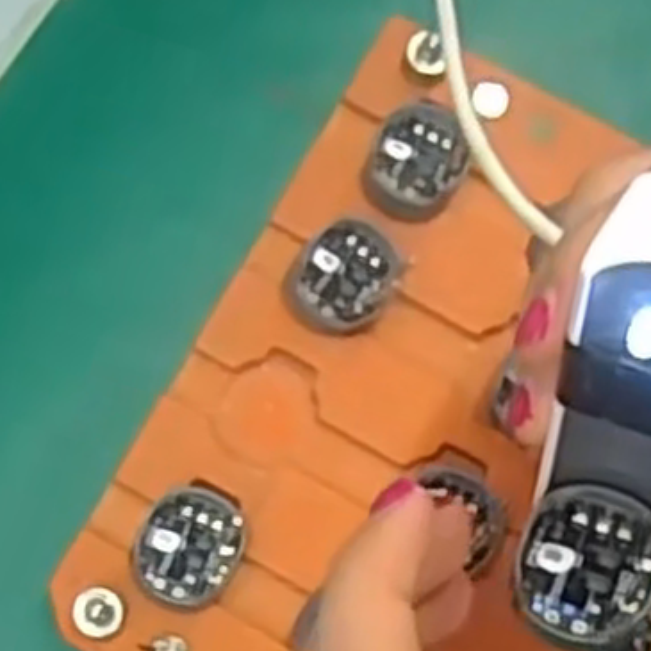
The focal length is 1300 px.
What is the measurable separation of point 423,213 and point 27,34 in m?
0.122

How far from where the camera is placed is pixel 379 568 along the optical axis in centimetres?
20.0

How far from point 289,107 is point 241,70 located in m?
0.018

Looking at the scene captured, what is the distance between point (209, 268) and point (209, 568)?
0.280ft

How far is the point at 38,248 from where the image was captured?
0.352 meters

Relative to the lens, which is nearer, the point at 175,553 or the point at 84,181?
the point at 175,553

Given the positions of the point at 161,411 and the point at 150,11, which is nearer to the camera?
the point at 161,411

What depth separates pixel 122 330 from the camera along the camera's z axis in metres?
0.349

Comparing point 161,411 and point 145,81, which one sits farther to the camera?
point 145,81

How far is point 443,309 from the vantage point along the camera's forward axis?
34.7 cm

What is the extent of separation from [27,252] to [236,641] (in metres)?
0.120

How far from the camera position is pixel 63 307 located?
1.147ft

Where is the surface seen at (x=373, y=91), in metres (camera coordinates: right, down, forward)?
(0.012, -0.062, 0.359)

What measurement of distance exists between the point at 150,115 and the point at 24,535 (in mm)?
123

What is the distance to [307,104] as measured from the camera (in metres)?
0.373

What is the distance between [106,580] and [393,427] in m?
0.083

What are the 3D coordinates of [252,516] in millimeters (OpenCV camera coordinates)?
(-18, 48, 326)

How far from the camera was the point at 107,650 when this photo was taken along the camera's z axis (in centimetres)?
31.0

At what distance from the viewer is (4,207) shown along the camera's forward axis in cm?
35.3

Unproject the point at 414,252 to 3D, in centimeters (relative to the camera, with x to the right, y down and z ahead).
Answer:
(2.3, -1.9, 34.9)

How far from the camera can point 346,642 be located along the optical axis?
191mm
